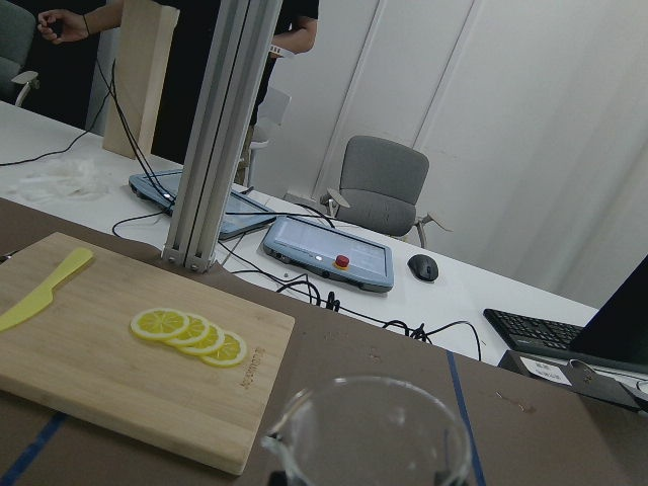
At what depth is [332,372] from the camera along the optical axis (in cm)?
55.8

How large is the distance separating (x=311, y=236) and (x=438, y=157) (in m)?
1.587

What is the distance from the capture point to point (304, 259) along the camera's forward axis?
3.231 feet

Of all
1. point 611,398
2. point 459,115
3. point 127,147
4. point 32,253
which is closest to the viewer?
point 32,253

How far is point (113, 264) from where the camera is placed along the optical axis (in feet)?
1.894

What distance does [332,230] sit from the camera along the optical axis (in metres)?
1.169

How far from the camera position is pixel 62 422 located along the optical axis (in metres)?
0.385

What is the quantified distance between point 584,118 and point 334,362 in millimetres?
2325

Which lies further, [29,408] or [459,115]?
[459,115]

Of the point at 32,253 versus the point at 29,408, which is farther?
the point at 32,253

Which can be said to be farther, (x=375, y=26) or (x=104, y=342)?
(x=375, y=26)

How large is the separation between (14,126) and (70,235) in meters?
0.773

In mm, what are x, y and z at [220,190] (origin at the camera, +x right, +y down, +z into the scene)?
(-135, -65, 603)

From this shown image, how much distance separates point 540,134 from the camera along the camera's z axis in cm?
240.4

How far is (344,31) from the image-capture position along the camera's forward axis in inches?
90.13

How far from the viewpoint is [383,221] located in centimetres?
214.9

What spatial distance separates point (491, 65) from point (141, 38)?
5.747 ft

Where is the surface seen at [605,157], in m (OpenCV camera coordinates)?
(1.348, -0.404, 2.244)

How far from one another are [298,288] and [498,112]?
74.74 inches

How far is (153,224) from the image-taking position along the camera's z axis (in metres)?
0.959

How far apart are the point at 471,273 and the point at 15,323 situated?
1125 millimetres

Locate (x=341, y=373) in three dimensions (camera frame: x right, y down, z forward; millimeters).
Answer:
(20, 158, 561)

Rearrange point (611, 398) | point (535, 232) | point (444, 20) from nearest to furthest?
point (611, 398)
point (444, 20)
point (535, 232)
